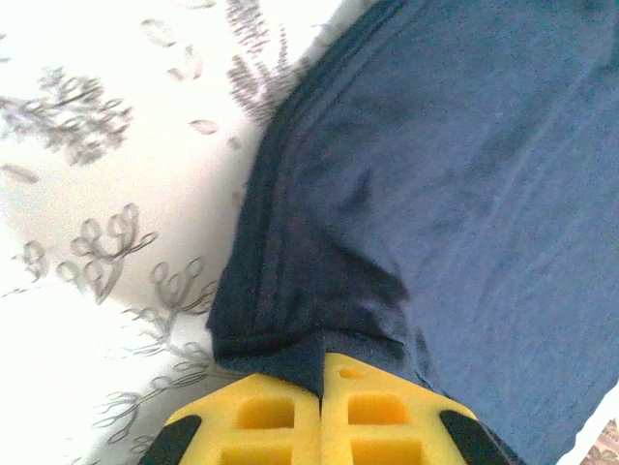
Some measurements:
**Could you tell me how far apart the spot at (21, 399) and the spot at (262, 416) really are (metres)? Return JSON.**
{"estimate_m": 0.064}

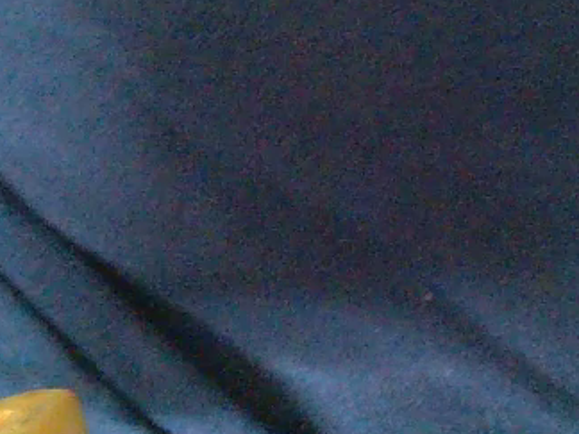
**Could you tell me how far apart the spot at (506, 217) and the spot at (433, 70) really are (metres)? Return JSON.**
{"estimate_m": 0.022}

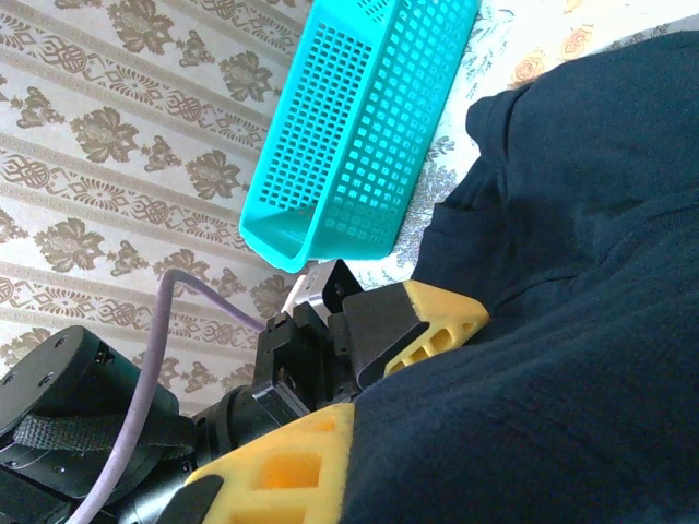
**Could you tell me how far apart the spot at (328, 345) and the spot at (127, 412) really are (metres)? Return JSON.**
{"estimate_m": 0.089}

